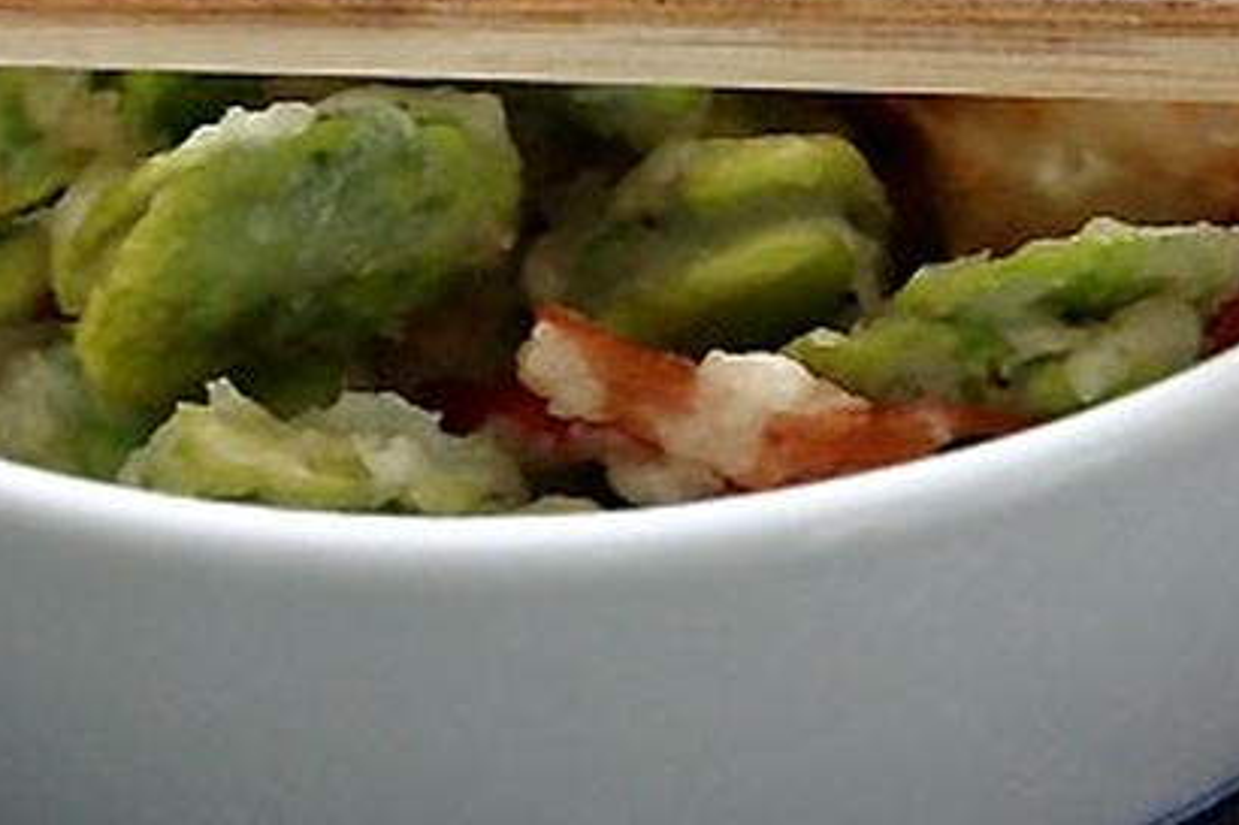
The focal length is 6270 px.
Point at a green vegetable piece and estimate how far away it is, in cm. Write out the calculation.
Pixel: (285, 234)
Opposite edges: (80, 312), (515, 155)
Apparent span = sqrt((515 - 80)^2 + (312 - 155)^2) = 462 px
True span ≈ 2.1 cm
Depth = focal length * true span / apparent span = 6270 * 2.1 / 462 = 28.5 cm
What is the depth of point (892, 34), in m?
0.276
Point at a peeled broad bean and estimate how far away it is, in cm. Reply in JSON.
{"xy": [1041, 318], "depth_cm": 28.5}
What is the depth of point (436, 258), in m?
0.291
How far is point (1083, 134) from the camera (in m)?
0.297
